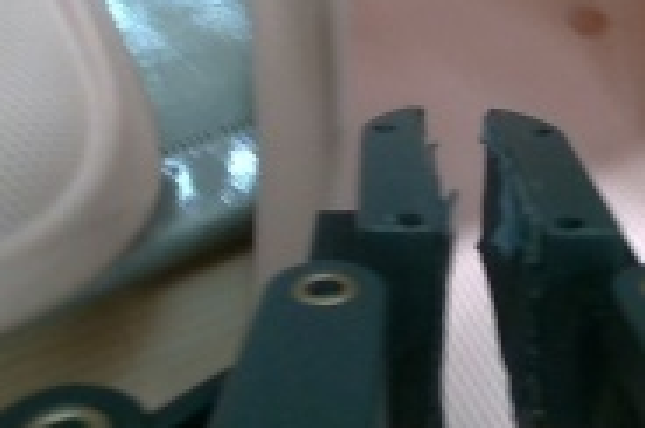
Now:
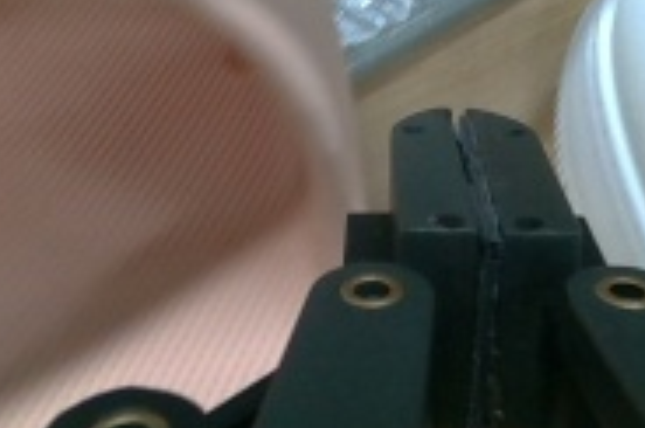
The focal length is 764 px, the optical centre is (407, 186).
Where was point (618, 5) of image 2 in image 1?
out of view
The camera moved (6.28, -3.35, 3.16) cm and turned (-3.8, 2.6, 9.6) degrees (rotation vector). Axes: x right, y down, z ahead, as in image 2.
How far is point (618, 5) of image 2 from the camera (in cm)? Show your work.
Match in image 1: out of view, so can't triangulate
Depth by eye: about 17.2 cm
